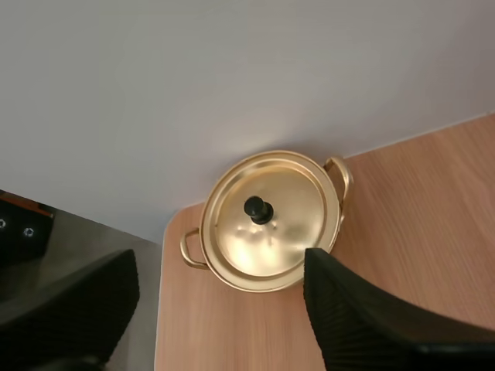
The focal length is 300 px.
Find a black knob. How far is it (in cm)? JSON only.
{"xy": [260, 210], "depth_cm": 32.1}
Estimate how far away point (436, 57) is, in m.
0.281
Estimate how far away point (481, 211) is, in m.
0.316
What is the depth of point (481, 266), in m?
0.296
